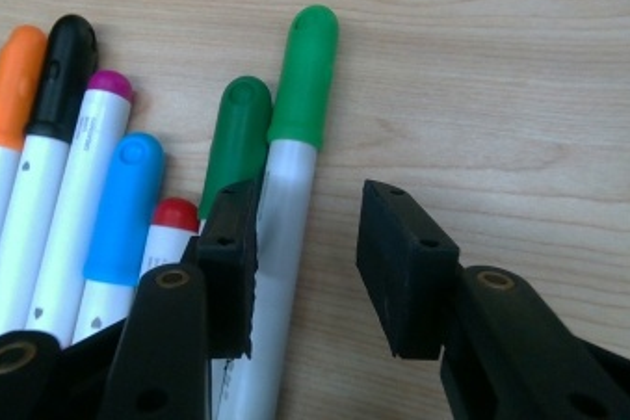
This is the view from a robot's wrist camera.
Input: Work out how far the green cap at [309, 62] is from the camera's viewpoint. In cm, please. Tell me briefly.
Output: Estimated at 12.1 cm.
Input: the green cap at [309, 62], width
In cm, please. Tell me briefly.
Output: 1.5 cm
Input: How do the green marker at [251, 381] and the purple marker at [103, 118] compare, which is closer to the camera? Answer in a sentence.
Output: It looks like the green marker is nearer.
